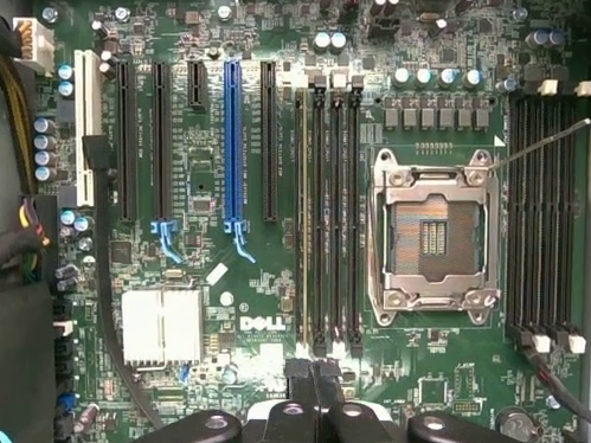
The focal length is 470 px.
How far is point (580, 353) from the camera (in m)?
0.279
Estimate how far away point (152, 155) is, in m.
0.269
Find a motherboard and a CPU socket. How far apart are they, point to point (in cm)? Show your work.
Motherboard: at (321, 201), depth ≈ 27.1 cm
CPU socket: at (434, 214), depth ≈ 27.1 cm
Difference across the image ≈ 6.6 cm
Depth difference = 27.1 − 27.1 = 0.0 cm
Total distance = √(difference across the image² + depth difference²) = √(6.6² + 0.0²) = 6.6 cm
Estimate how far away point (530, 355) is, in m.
0.256
